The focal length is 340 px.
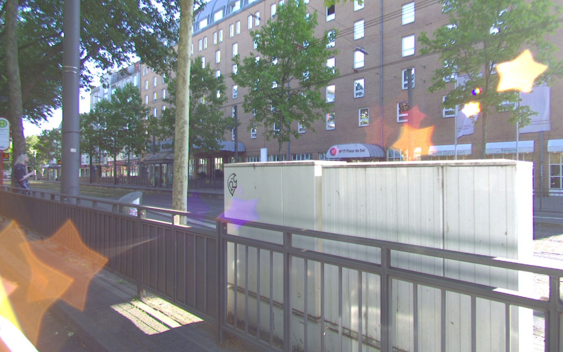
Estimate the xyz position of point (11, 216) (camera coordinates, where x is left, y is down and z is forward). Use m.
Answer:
(6.74, 0.97, 8.62)

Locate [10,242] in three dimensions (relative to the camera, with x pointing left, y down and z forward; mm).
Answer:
(5311, 1267, 6783)

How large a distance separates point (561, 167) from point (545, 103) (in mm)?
11194

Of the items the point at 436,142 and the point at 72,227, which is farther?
the point at 436,142

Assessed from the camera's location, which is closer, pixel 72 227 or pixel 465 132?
pixel 72 227

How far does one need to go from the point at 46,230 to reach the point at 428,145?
89.6ft

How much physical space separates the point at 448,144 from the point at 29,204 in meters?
27.1

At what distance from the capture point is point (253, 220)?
38.6ft

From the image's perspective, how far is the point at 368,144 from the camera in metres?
31.7

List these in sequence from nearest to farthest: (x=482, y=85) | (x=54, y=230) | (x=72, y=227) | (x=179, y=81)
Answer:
(x=179, y=81) → (x=72, y=227) → (x=54, y=230) → (x=482, y=85)

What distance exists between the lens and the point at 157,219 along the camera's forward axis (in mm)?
10425

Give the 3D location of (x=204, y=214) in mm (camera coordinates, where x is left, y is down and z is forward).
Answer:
(3132, 1490, 13950)

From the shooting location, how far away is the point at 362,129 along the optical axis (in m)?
32.1

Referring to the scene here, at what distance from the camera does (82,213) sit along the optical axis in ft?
16.3

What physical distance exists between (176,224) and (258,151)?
108ft

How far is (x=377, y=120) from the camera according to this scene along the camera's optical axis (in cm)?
3108

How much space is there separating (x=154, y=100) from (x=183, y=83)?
207 feet

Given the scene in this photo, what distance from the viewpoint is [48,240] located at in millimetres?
6923

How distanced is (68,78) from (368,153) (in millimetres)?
25237

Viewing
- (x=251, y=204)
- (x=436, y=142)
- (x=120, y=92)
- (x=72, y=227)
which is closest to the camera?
(x=72, y=227)

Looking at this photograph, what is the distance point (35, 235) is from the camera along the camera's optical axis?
7.53 m

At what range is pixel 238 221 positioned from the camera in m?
11.6
